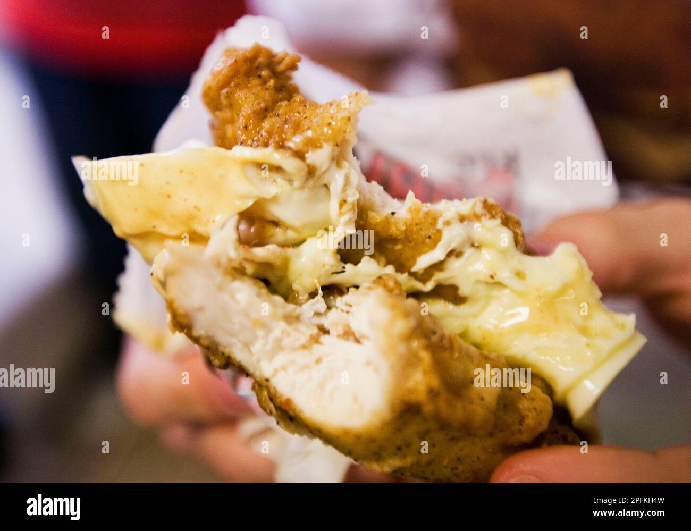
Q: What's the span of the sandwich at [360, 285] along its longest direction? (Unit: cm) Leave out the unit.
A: 11.0
